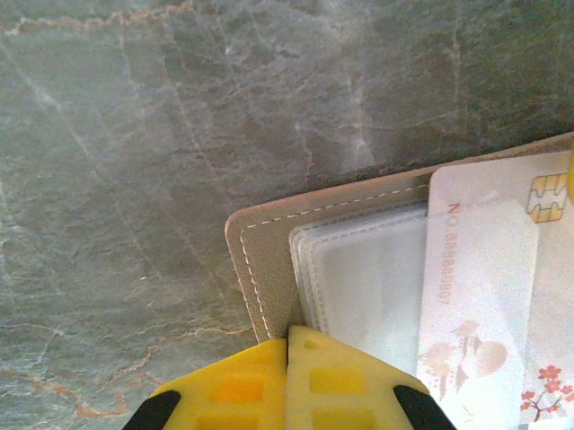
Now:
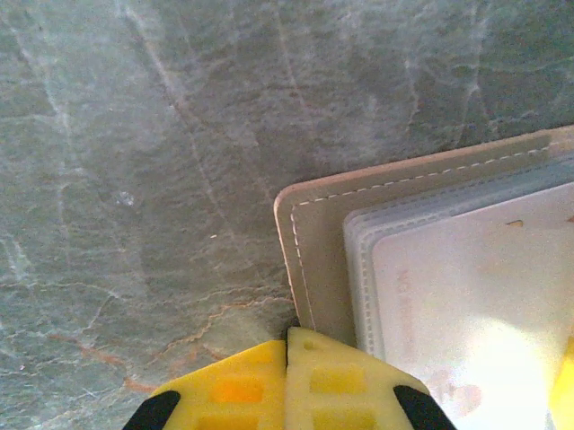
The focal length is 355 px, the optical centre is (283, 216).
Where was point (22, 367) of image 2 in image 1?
out of view
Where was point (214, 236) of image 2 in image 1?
[143, 278]
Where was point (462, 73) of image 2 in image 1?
[347, 131]
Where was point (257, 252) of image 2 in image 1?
[184, 290]
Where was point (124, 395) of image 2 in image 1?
[77, 421]
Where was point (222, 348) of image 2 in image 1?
[163, 375]
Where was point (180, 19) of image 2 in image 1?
[91, 101]
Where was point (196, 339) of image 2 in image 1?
[138, 368]
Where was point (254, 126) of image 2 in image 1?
[168, 184]
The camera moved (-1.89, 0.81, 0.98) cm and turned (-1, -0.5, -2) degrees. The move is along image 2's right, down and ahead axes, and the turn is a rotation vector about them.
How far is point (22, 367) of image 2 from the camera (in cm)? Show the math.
Same point in image 1: out of view, so can't triangulate
Depth by eye ~ 8.8 cm
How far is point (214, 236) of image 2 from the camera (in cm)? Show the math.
Same point in image 1: (143, 278)
Lens distortion: small
Without the rotation = (143, 278) rotated by (1, 0.5, 2) degrees = (145, 267)
Parallax in x = 145 - 214 = -69 px
Pixels from centre = 145 - 283 = -138 px
Depth = (focal length * move right - pixels from centre * move ahead) / parallax = (355 * (-1.89) - (-138) * 0.98) / (-69) = (-670.95 - (-135.24)) / (-69) = -535.71 / (-69) = 7.8 cm
